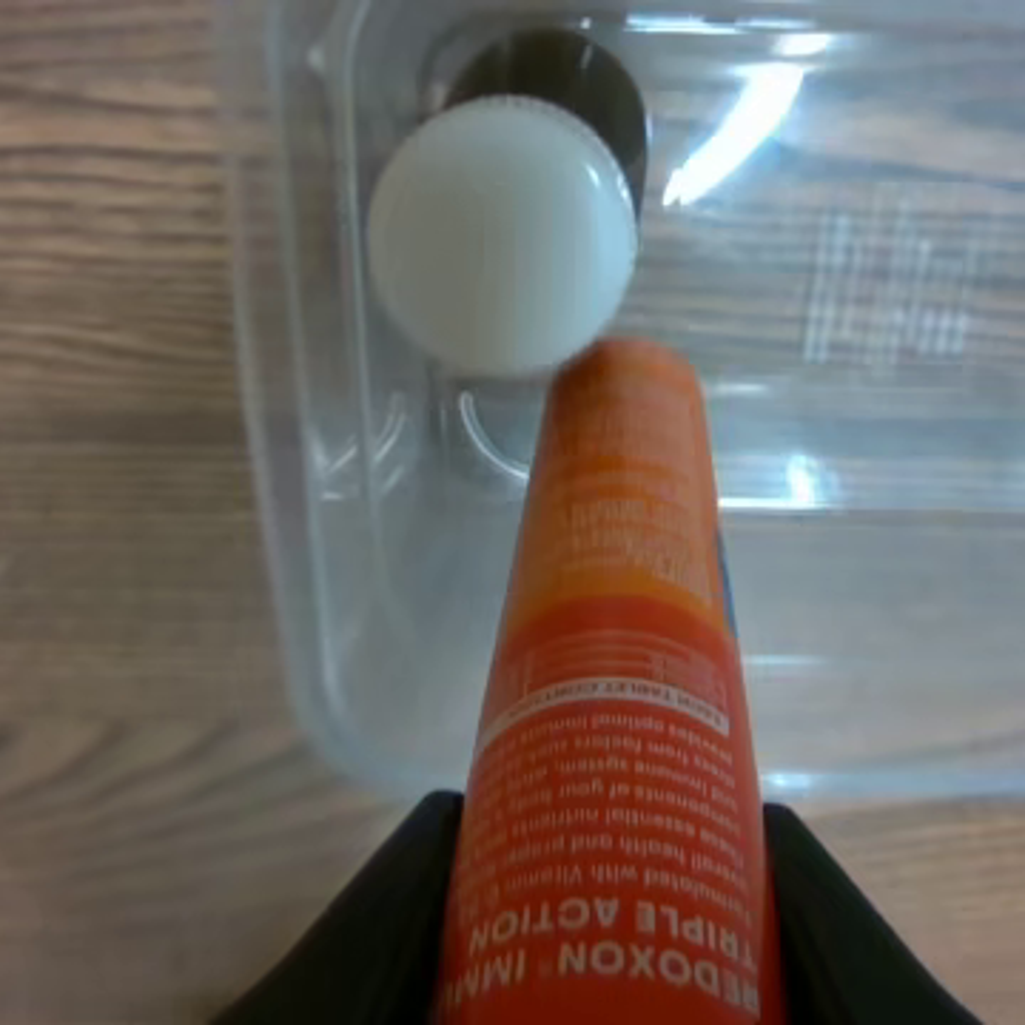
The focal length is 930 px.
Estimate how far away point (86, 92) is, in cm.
19.4
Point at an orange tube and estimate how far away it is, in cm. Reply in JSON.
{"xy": [607, 906], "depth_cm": 6.6}
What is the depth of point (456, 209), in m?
0.096
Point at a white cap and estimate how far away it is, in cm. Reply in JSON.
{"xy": [499, 209], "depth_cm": 9.6}
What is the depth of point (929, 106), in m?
0.204
